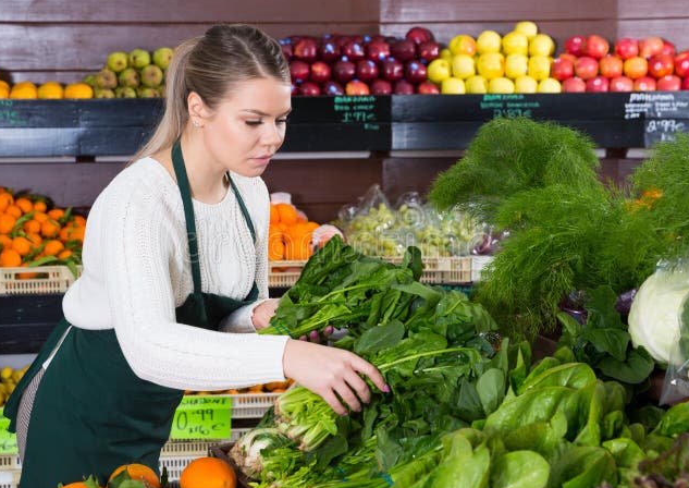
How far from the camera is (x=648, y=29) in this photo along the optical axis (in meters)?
4.36

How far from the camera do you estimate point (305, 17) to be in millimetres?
4212

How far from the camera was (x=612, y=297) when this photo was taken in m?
1.43

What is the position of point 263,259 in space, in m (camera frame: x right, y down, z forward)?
(-0.20, 0.04, 2.24)

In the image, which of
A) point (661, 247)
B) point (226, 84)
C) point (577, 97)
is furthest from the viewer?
point (577, 97)

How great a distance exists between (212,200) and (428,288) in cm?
70

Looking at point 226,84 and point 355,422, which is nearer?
point 355,422

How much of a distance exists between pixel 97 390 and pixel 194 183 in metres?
0.52

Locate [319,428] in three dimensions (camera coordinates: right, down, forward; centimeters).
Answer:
(-4, 29, 138)

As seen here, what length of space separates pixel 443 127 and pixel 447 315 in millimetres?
2443

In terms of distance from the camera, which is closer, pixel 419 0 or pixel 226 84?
pixel 226 84

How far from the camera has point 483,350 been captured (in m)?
1.37

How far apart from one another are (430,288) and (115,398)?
2.84 ft

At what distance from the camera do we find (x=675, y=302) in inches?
51.1

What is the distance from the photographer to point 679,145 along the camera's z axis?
1528mm

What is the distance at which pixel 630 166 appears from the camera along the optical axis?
4431 mm

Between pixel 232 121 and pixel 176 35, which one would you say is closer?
pixel 232 121

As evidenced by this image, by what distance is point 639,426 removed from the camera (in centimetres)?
114

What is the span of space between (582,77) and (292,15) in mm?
1415

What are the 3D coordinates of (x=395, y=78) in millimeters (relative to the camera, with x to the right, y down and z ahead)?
(235, -758, 4037)

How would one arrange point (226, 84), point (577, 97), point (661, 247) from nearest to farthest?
point (661, 247)
point (226, 84)
point (577, 97)

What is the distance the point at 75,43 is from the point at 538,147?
2788 mm

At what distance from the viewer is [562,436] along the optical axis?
3.38 feet
